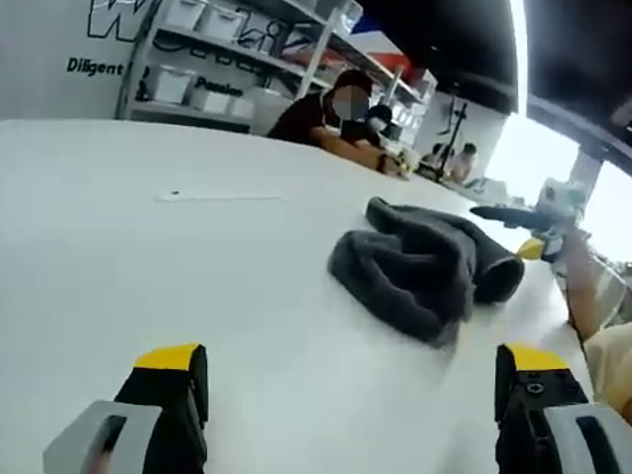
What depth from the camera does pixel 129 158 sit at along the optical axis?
0.405 m

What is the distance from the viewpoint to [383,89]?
154.47 inches

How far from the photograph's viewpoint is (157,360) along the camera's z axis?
88 mm

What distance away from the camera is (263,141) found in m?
1.029

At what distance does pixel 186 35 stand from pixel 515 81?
4726mm

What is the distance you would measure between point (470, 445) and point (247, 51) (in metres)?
2.353

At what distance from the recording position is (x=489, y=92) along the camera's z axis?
4.229 meters

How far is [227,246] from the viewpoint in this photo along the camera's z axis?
0.275 meters

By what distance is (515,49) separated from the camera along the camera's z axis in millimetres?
2337

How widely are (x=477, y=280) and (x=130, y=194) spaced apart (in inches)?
17.35

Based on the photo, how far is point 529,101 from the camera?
351.7 centimetres

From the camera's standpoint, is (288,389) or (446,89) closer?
(288,389)

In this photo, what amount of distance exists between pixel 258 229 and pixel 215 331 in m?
0.175

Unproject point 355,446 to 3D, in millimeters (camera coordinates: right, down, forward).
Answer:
(17, 116, 123)

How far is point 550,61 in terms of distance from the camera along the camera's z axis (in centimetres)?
215.3

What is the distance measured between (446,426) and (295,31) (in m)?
3.402

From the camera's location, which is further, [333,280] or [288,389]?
[333,280]

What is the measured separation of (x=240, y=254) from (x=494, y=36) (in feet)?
13.205

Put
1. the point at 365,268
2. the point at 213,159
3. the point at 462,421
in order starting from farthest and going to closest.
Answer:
the point at 213,159 > the point at 365,268 > the point at 462,421

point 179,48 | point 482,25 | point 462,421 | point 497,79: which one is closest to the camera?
point 462,421

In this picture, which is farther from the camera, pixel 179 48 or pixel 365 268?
pixel 179 48

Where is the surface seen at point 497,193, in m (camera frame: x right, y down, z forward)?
(2.257, -0.541, 2.970)

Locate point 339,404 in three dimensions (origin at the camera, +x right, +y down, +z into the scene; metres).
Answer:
(0.011, 0.102, 0.149)
